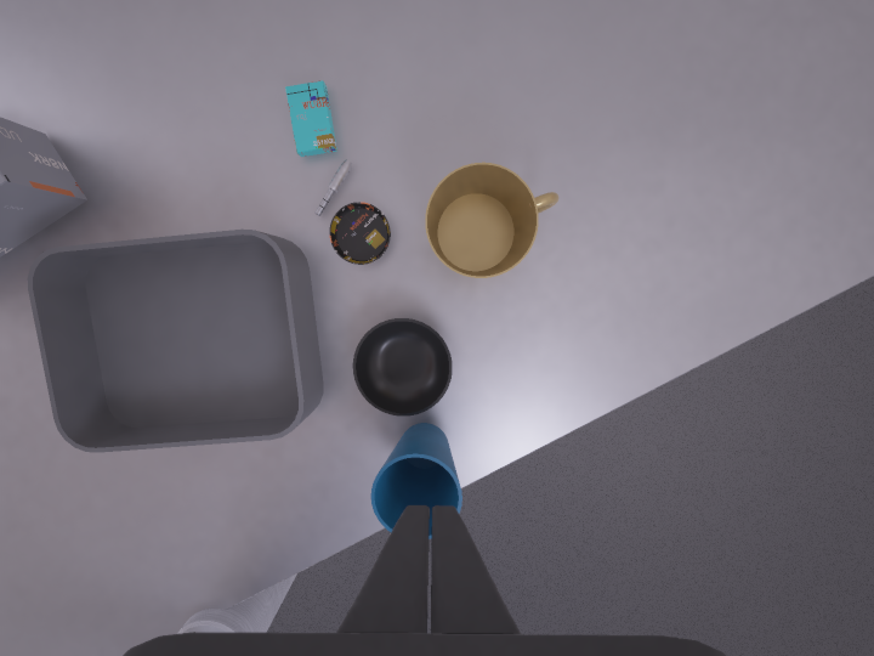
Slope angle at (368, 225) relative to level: 0°
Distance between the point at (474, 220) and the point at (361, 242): 11.8cm
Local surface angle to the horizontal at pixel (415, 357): 0°
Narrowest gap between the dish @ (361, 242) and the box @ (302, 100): 5.6cm
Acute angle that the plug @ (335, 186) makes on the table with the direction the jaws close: 58°
